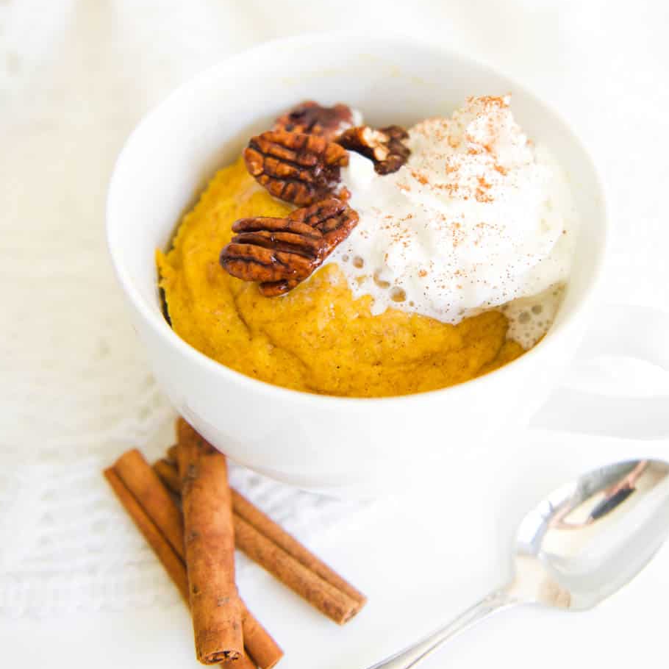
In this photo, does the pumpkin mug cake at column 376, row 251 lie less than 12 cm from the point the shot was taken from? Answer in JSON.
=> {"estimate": false}
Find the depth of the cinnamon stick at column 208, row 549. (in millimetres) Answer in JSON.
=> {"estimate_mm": 246}
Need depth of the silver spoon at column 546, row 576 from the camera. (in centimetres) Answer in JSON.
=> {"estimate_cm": 25.5}
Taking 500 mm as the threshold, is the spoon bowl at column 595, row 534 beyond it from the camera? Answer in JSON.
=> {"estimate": false}
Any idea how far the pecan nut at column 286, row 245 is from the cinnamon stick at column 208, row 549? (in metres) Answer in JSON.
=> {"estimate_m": 0.069}
